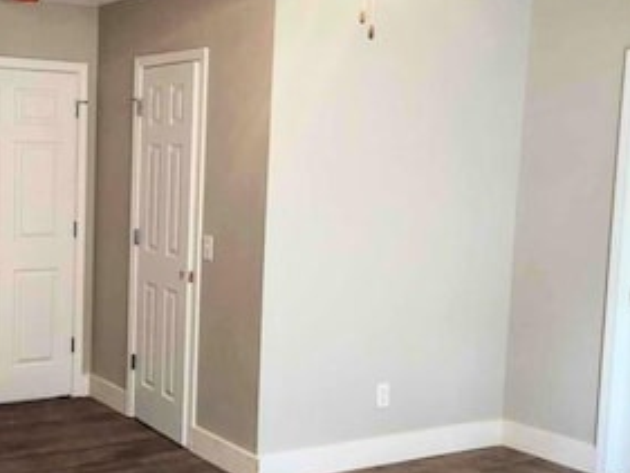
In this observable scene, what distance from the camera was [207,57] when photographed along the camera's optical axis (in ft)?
15.3

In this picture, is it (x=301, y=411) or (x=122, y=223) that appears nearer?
(x=301, y=411)

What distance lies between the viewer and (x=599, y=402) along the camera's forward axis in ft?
16.4

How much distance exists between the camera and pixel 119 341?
552cm

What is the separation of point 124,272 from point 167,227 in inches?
23.3

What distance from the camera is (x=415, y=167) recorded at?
16.1ft

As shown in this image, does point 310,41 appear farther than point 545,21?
No

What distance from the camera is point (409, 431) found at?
503cm

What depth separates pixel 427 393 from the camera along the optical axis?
509 cm

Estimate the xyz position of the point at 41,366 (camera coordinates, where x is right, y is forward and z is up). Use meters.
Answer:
(-1.74, 5.64, -0.83)

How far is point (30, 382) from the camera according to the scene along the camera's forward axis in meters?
5.60

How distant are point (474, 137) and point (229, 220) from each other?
144cm

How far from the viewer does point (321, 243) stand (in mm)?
4557

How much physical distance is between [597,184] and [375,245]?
1185mm

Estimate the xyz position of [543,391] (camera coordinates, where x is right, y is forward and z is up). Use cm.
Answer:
(122, 526, -85)

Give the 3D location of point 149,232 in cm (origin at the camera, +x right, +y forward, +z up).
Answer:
(-96, 522, 3)

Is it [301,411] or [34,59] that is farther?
[34,59]

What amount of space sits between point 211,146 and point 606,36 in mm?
2053

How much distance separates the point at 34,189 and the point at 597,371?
3.34 m

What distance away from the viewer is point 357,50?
459 centimetres

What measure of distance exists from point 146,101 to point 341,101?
126 cm
